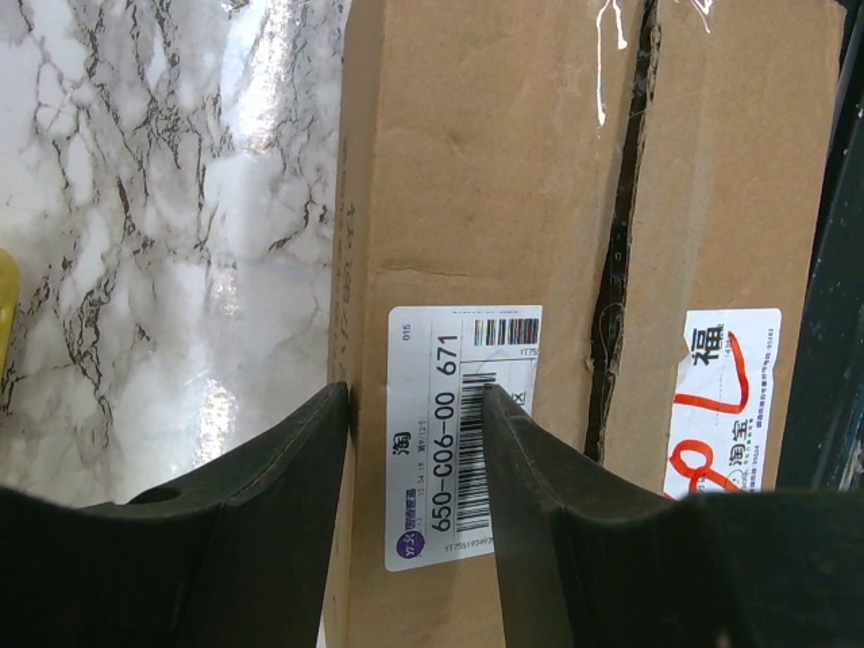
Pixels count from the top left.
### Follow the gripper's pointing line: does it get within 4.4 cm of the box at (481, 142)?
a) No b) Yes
a)

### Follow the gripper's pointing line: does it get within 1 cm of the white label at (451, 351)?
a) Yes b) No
b)

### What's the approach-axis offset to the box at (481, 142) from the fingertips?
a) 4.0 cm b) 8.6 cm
a)

